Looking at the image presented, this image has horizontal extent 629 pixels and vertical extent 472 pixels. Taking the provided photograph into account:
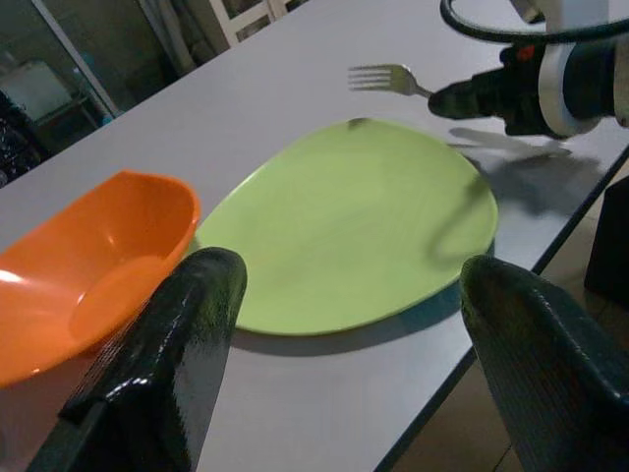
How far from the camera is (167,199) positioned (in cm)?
31.9

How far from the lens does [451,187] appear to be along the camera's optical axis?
0.268 metres

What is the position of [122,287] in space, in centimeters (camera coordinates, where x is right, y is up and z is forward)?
(-15.6, -4.1, 31.5)

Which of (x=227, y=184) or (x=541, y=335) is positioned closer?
(x=541, y=335)

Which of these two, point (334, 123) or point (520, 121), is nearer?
point (520, 121)

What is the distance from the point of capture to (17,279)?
307 millimetres

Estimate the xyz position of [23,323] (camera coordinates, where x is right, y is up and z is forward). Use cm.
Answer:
(-21.1, -6.2, 28.2)

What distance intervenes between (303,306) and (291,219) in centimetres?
8.8

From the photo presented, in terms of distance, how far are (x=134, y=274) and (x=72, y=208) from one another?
0.275 feet

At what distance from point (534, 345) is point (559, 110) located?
0.207 metres

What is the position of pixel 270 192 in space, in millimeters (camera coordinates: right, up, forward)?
(-42, 36, 337)

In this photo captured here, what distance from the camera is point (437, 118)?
339 millimetres

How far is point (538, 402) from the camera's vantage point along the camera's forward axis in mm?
68

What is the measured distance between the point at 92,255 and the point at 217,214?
11.3 centimetres

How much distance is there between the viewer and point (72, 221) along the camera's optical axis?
0.337 metres

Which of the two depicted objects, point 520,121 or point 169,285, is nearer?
point 169,285

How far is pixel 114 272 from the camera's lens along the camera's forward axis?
0.331 meters

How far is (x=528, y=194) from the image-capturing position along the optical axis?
0.829ft

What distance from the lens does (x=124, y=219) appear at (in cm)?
34.2

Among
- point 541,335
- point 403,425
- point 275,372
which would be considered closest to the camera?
point 541,335

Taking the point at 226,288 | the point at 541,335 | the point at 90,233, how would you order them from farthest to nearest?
the point at 90,233, the point at 226,288, the point at 541,335

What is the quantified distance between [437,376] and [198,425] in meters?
0.145

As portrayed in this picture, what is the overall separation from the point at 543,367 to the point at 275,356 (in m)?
0.179
